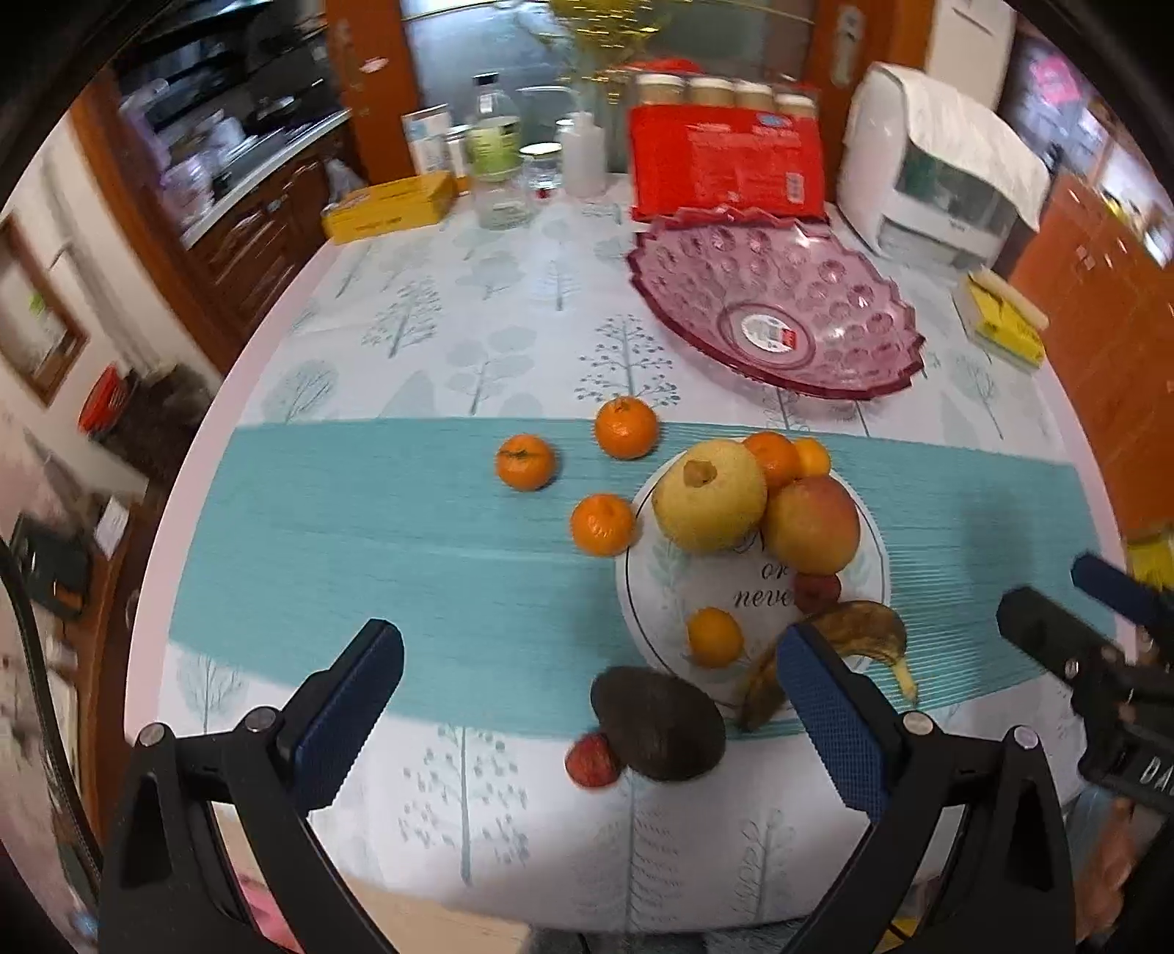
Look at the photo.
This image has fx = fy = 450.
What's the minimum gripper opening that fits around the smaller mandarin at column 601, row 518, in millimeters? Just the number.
40

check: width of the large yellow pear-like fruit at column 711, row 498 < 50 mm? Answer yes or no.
No.

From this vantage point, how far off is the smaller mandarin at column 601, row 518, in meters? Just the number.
0.27

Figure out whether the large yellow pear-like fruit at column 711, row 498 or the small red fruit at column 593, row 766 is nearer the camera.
small red fruit

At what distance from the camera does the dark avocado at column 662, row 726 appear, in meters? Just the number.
0.20

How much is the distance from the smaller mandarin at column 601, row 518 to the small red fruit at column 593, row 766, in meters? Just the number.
0.14

